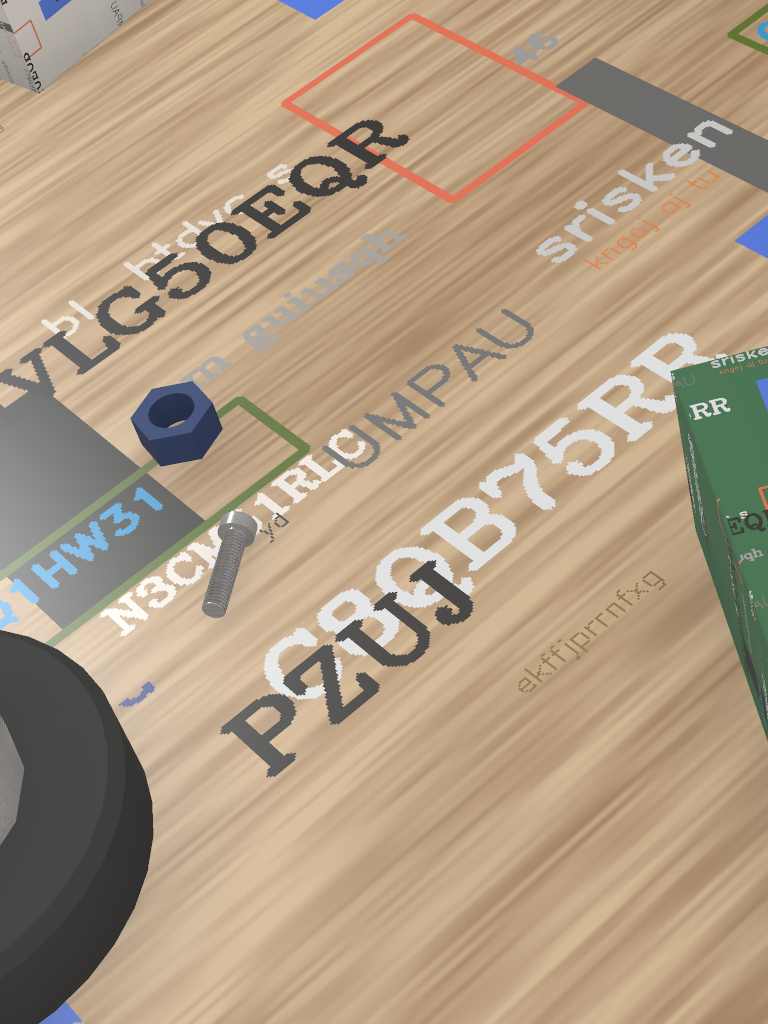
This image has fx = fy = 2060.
Question: Between the surface at (722, 456) and the nut @ (170, 412), what's closest to the camera?
(A) the nut @ (170, 412) (B) the surface at (722, 456)
Answer: B

Question: Depth to the bolt @ (228, 560), please.
(A) 32.1 centimetres (B) 66.4 centimetres (C) 15.5 centimetres (D) 7.5 centimetres
Answer: B

Question: Give the 3D distance separating the surface at (541, 795) and the nut @ (170, 412).
(A) 11.8 centimetres (B) 21.5 centimetres
Answer: B

Question: Let me know whether the surface at (541, 795) is farther from the camera than 40 centimetres.
(A) No (B) Yes
Answer: B

Question: What's the distance from my viewpoint to the surface at (268, 405)?
(A) 147.7 centimetres (B) 35.4 centimetres (C) 301.8 centimetres (D) 72.3 centimetres
Answer: D

